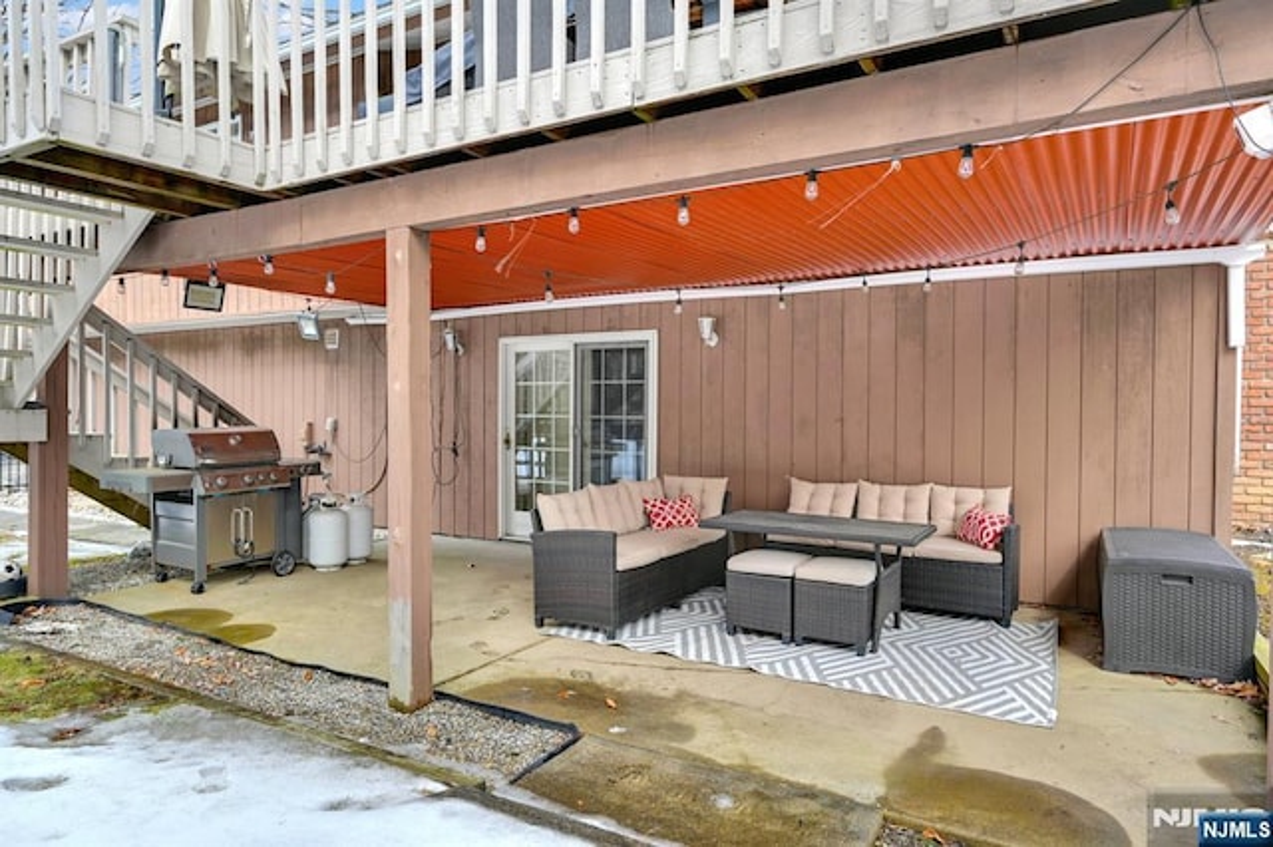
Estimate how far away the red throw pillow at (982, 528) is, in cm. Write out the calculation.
Edge pixels: (958, 518), (1004, 535)
Physical size ≈ 31.4 cm
Size in pixels = √((1004 − 958)² + (535 − 518)²) = 49 px
Focal length ≈ 790 px
Distance from the camera = focal length × physical size ÷ size in pixels = 790 × 31.4 ÷ 49 = 506.2 cm
